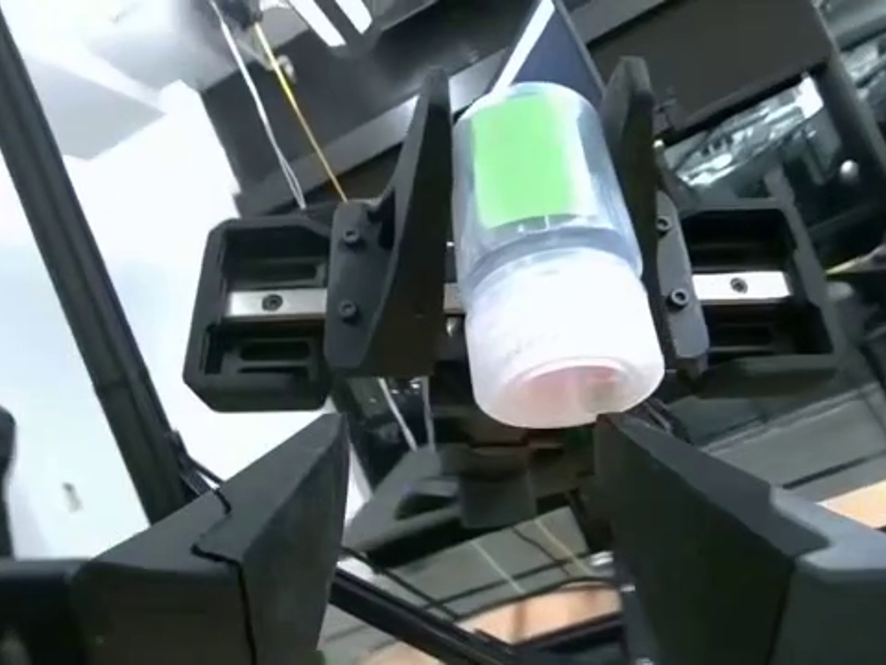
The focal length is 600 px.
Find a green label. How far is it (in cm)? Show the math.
Pixel: (523, 161)
Opposite edges: (475, 165), (580, 155)
Size in the image = sqrt((580 - 475)**2 + (165 - 155)**2) = 105 px
Physical size ~ 2.4 cm
Distance = focal length * physical size / size in the image = 600 * 2.4 / 105 = 13.7 cm
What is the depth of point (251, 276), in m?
0.192
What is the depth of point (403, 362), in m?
0.169
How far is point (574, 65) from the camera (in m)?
0.780
